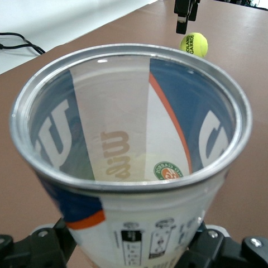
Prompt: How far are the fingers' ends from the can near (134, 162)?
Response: roughly 43 millimetres

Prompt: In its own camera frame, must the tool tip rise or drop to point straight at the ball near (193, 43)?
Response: up

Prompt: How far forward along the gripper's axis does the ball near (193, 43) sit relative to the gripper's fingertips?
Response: roughly 355 millimetres

